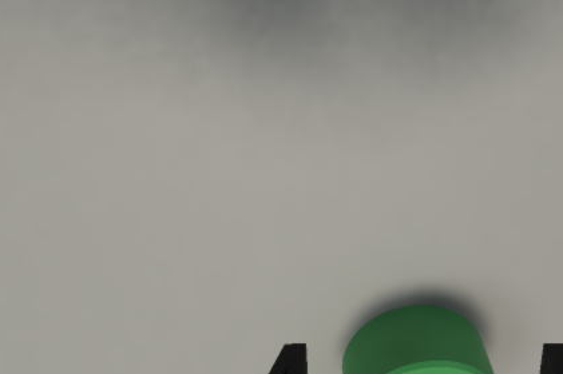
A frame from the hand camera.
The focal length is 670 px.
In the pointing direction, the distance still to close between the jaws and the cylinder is 65 mm.
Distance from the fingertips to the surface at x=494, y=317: 127 mm.
